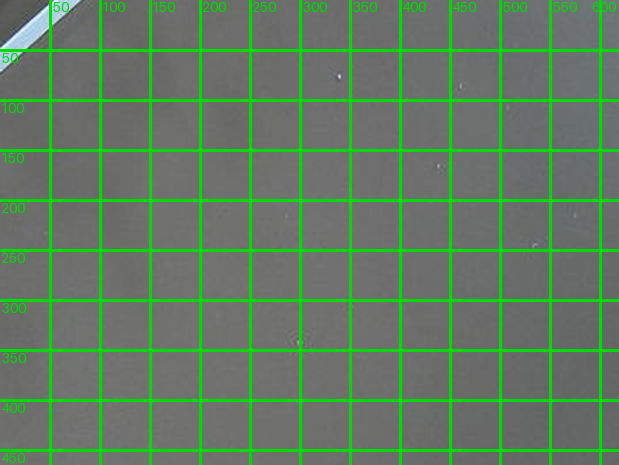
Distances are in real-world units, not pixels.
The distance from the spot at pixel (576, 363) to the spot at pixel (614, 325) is 0.03 m.
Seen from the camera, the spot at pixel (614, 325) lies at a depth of 0.38 m.
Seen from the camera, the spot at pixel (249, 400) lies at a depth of 0.37 m.
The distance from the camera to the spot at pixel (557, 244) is 0.38 m.
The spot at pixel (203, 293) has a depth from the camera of 0.38 m.
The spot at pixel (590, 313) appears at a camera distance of 0.38 m.
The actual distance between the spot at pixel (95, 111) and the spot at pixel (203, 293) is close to 0.10 m.
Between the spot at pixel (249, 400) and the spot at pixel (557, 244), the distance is 0.16 m.
